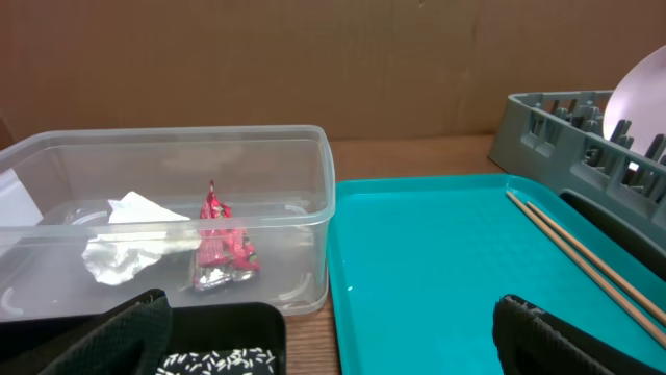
* **the point at (44, 167) depth (from camera):** 14in.
* **3D dist the point at (582, 24) to the point at (99, 329):** 30in.
* **depth reading for the point at (582, 24):** 22in.
